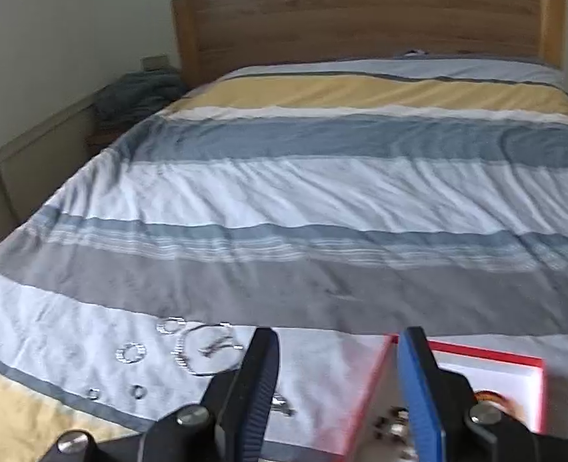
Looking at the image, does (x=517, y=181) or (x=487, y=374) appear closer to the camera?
(x=487, y=374)

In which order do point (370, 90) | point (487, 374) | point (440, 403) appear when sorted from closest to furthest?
point (440, 403) → point (487, 374) → point (370, 90)

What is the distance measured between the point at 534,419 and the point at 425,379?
1.411 ft

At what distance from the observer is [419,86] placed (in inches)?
54.28

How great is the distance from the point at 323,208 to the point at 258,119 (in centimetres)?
65.6

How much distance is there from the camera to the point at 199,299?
666mm

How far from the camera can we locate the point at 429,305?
1.892ft

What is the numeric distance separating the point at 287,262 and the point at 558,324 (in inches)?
17.97

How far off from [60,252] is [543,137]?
1.36 metres

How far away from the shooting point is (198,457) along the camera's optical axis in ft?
0.24

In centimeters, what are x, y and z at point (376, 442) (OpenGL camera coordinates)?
(9.9, -24.2, -41.5)

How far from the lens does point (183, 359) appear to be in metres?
0.56

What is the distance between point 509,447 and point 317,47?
1901mm

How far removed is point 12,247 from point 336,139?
0.93m

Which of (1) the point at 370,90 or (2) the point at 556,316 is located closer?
(2) the point at 556,316

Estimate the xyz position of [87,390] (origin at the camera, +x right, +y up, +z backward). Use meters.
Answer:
(-0.295, -0.229, -0.520)

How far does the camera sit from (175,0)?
1.75 metres

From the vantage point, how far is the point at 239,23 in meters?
1.77

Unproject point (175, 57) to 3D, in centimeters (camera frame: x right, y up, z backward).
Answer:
(-59.7, 90.7, -197.8)

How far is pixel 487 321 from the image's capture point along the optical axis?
528 mm

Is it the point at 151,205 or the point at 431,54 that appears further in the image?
the point at 431,54

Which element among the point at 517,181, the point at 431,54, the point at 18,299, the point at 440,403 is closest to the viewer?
the point at 440,403

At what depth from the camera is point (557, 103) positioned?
47.29 inches
